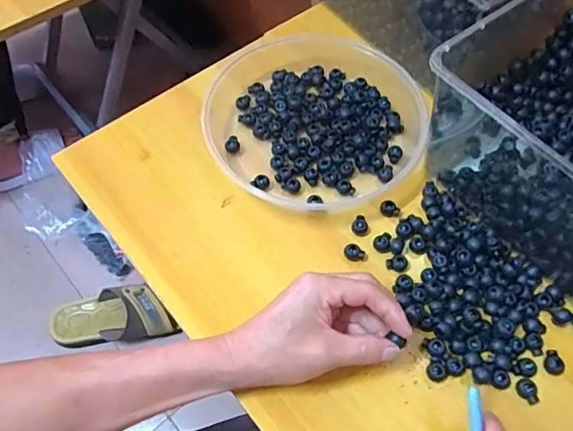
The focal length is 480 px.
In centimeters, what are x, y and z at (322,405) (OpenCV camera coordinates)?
(2.9, 15.3, 39.0)

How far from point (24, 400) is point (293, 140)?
333 millimetres

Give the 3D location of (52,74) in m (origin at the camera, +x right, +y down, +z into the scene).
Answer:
(-0.547, -0.328, 1.129)

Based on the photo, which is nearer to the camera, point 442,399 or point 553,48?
point 442,399

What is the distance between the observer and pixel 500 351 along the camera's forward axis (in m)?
0.402

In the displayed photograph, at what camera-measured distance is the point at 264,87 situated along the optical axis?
0.552 metres

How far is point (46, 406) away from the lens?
13.23 inches

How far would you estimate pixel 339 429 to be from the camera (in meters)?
0.382

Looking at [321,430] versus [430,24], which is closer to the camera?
[321,430]

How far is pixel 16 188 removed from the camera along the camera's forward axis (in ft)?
3.639

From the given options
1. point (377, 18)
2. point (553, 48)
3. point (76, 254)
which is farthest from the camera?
point (76, 254)

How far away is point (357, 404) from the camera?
392 mm

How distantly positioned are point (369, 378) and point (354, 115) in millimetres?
275

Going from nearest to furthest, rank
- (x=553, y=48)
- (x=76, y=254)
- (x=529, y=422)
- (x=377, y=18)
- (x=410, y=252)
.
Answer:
(x=529, y=422)
(x=410, y=252)
(x=553, y=48)
(x=377, y=18)
(x=76, y=254)

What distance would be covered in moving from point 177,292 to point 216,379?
0.384 feet

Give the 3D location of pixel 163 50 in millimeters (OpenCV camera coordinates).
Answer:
(-316, -422, 1237)

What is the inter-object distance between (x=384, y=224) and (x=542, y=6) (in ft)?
1.068

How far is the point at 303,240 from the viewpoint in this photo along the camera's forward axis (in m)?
0.467

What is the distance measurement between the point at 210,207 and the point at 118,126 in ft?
0.504

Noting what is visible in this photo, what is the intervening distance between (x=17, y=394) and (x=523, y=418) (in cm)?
38.0

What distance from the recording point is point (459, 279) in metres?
0.436

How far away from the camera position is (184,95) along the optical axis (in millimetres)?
550

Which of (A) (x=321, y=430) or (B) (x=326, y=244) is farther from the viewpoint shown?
(B) (x=326, y=244)
